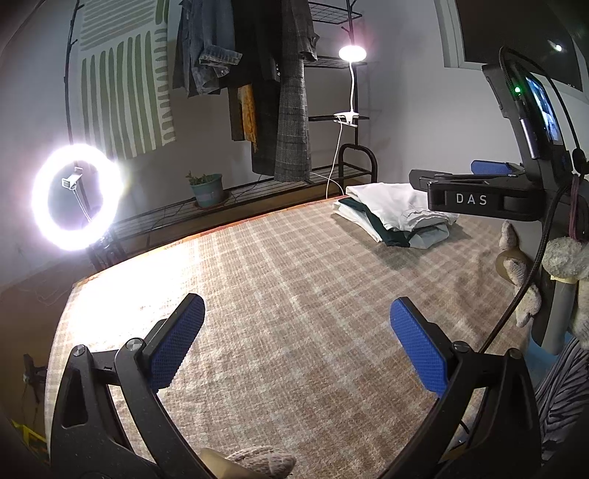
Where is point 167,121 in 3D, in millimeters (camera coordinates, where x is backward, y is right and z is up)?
(-710, -504, 447)

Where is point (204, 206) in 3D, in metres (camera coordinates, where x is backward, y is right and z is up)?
(-0.951, -0.408, 0.124)

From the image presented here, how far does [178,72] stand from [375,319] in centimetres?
117.1

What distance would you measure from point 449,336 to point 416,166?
125.4cm

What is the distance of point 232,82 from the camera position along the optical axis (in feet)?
2.094

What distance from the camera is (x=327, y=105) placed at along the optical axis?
139.5cm

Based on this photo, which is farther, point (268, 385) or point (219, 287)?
point (219, 287)

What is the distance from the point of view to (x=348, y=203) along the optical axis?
1.845 feet

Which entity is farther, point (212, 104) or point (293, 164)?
point (212, 104)

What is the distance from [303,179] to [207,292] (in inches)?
23.89

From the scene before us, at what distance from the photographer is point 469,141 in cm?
82.3

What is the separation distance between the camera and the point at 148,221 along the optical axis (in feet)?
3.330

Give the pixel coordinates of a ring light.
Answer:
[76,197]

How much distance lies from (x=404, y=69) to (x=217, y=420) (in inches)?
66.09

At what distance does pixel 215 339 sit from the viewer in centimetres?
30.5

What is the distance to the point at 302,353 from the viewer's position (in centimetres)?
28.5

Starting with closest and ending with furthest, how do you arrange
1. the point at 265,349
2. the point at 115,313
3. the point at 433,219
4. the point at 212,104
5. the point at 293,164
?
1. the point at 265,349
2. the point at 115,313
3. the point at 433,219
4. the point at 293,164
5. the point at 212,104

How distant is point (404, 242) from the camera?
1.431 feet
